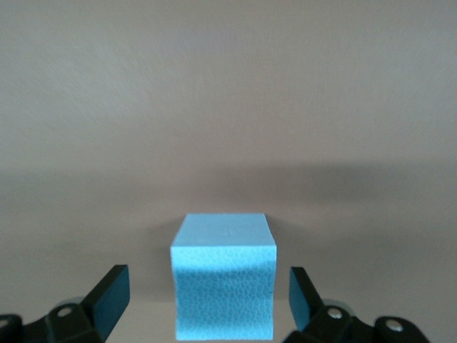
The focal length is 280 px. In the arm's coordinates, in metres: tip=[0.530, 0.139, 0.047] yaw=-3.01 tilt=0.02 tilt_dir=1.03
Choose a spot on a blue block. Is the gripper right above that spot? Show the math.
Blue block: pixel (223, 253)
Spot straight below the gripper: (212, 273)
Gap right in the picture ≈ 0.006 m
Gap up in the picture ≈ 0.018 m
Picture right, in the arm's axes = (cos(yaw), sin(yaw)) = (cos(-3.01), sin(-3.01)) = (-0.991, -0.131)
Picture up, in the arm's axes = (-sin(yaw), cos(yaw)) = (0.131, -0.991)
Move = gap right · picture right + gap up · picture up = 0.006 · (-0.991, -0.131) + 0.018 · (0.131, -0.991) = (-0.004, -0.019) m
Target = tip + move = (0.530, 0.139) + (-0.004, -0.019) = (0.526, 0.120) m
Length of the move = √((-0.004)² + (-0.019)²) = 0.019 m
Lined up (within 0.02 m)? 0.019 < 0.02, so yes
